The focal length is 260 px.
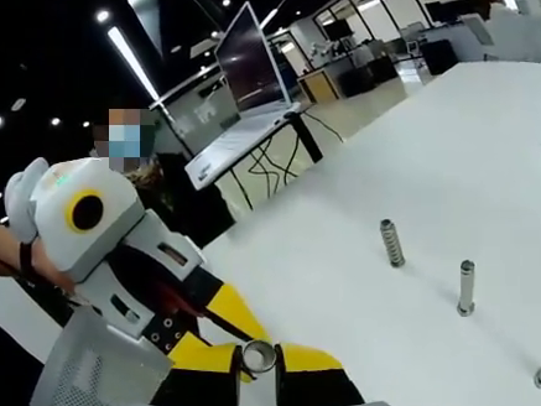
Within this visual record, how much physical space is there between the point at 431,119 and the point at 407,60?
5.227 m

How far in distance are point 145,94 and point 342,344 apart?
5564 mm

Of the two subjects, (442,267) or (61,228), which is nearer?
(61,228)

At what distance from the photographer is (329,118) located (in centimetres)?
393.0

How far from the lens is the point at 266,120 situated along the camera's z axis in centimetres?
53.6

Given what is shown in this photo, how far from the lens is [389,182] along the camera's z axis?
391 millimetres

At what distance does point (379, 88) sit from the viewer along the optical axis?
13.456 feet

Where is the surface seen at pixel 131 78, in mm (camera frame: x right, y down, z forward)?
(-2488, -2390, 3978)

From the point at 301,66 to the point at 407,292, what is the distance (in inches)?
238.75

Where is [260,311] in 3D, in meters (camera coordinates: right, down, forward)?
(-0.011, 0.136, 0.310)

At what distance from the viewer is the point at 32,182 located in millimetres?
119

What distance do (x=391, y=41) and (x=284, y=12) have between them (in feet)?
8.158

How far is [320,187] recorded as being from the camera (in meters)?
0.508

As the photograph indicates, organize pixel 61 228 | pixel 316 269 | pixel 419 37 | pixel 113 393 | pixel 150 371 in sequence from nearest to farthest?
pixel 61 228 < pixel 113 393 < pixel 150 371 < pixel 316 269 < pixel 419 37

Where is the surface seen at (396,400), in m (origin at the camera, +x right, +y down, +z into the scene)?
(0.101, 0.146, 0.140)

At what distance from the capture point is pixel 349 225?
35.9cm

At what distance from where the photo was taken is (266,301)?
0.321 metres

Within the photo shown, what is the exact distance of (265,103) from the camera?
576 mm

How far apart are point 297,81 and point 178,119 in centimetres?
272.4

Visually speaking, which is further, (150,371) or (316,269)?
(316,269)

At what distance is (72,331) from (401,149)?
1.928 ft

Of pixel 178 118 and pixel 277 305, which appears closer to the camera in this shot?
pixel 277 305

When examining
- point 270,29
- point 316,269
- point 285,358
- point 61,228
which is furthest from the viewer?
point 270,29
